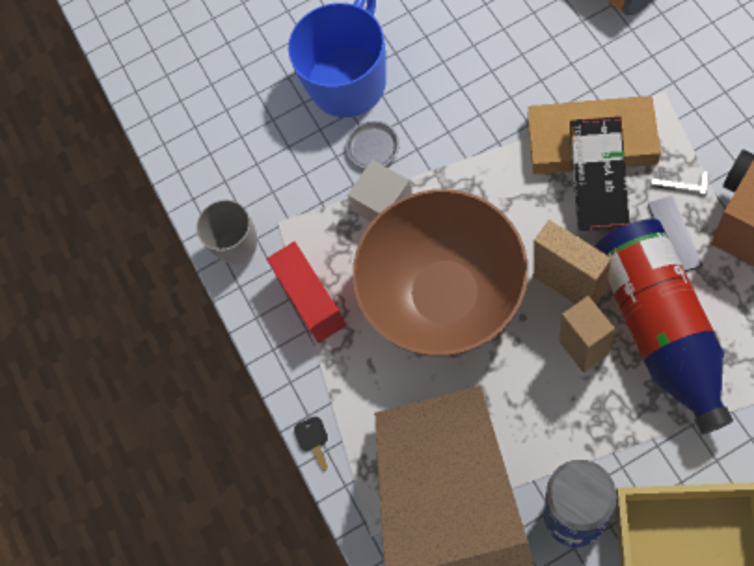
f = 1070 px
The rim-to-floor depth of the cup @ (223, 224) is 5.4 cm.
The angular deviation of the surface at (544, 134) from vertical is 90°.
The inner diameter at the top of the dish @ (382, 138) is 5.0 cm.
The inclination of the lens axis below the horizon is 70°.
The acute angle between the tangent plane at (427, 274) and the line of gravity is 88°.
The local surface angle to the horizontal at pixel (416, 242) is 45°.
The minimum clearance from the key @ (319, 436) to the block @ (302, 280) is 6.9 cm.
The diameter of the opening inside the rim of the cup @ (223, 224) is 4.9 cm.
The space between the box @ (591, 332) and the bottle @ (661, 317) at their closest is 2.2 cm.
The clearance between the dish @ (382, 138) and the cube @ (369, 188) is 0.7 cm.
